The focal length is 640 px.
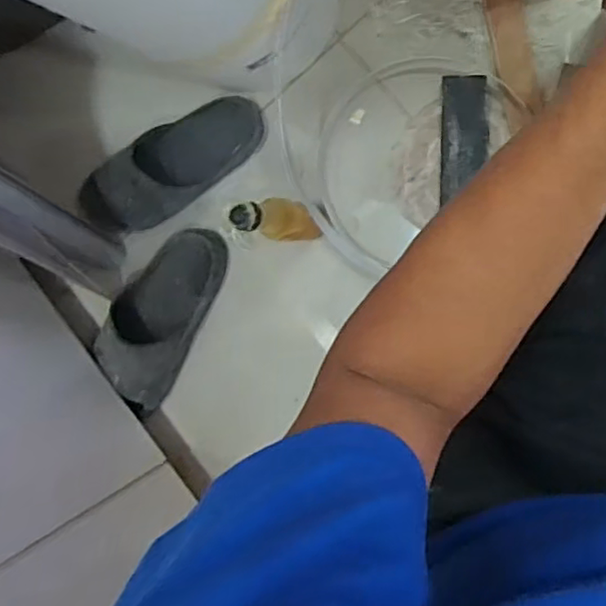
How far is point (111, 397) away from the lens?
34.80 inches

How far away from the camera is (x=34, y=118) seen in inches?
41.00

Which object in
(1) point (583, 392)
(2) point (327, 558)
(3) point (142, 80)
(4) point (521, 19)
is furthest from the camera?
(3) point (142, 80)

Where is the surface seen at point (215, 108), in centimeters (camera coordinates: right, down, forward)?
(-11.2, -26.2, 85.0)

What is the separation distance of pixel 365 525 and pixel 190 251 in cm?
66.5

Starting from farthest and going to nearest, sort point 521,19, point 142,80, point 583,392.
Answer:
point 142,80, point 521,19, point 583,392

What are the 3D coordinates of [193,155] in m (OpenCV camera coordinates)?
(-0.139, -0.199, 0.862)

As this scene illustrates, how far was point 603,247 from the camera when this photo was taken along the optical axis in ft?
1.14

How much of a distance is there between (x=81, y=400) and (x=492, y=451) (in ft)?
1.85

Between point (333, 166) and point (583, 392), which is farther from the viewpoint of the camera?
point (333, 166)

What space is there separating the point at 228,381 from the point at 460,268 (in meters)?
0.67

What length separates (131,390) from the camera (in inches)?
35.58

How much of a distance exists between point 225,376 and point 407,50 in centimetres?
50.3

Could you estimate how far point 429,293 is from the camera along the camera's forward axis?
1.016 feet

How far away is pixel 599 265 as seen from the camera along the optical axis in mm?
354

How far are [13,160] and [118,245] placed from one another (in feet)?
0.79

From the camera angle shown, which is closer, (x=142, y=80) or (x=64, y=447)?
(x=64, y=447)

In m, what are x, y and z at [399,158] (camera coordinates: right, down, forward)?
(0.131, -0.195, 0.825)

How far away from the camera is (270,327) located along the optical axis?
916 mm

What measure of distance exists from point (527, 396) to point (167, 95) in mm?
668

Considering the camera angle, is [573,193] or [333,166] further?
[333,166]

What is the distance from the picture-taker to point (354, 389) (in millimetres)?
328

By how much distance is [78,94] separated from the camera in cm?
106.0
